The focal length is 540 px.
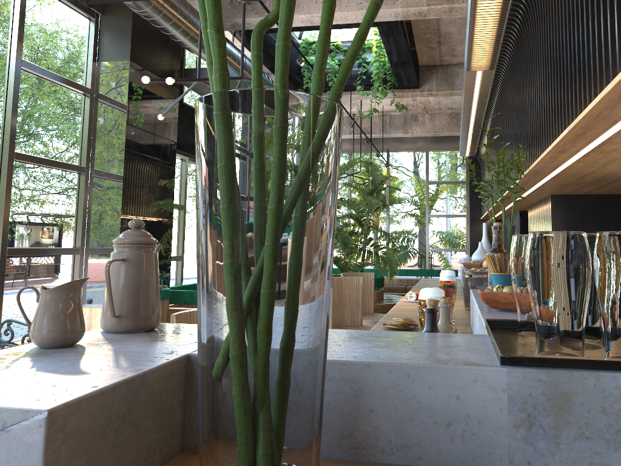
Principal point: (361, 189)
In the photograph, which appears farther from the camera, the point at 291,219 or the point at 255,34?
the point at 255,34

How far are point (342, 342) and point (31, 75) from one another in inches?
197

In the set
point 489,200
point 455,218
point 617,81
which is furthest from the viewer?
point 455,218

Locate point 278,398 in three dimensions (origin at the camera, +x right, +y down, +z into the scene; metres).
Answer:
(-0.10, 0.25, 0.63)

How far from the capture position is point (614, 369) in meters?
0.80

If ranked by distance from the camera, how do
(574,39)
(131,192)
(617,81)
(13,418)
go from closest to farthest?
(13,418) < (617,81) < (574,39) < (131,192)

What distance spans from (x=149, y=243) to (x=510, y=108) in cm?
573

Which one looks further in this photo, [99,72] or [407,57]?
[407,57]

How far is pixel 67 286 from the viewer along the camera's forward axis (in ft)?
3.11

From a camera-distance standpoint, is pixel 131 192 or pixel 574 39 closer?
pixel 574 39

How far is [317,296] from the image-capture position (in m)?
0.67

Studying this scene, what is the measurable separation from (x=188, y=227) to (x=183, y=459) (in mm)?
7211

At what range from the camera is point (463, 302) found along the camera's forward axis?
324 centimetres

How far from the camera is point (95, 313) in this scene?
5.35m

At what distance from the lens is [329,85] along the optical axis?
8773 mm

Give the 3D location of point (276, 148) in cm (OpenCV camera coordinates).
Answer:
(-10, -5, 65)

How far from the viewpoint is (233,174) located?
2.12ft

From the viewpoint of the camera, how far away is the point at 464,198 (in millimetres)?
13005

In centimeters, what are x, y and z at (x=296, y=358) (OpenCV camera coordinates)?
(-8, 20, 65)

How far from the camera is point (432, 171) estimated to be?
1320 centimetres

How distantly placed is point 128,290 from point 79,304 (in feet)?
0.45

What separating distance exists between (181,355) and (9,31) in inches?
193

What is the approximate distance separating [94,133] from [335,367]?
5.51 m
